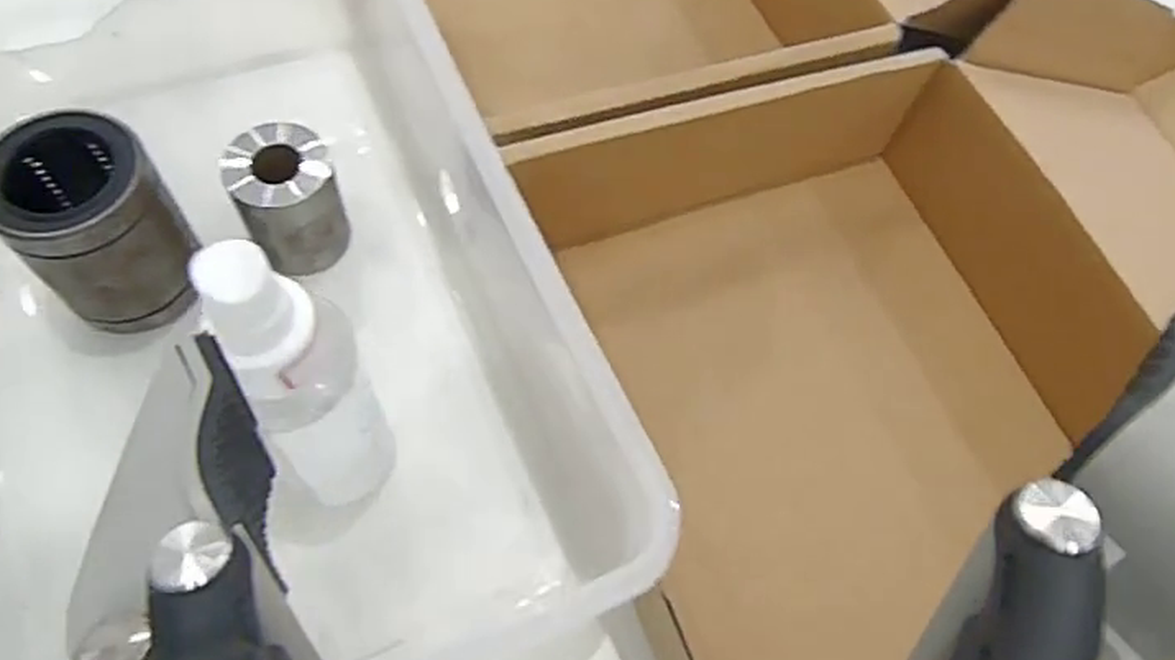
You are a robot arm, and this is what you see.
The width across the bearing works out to 5.1 cm.
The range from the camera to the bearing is 24.3 cm.
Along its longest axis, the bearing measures 8.2 cm.
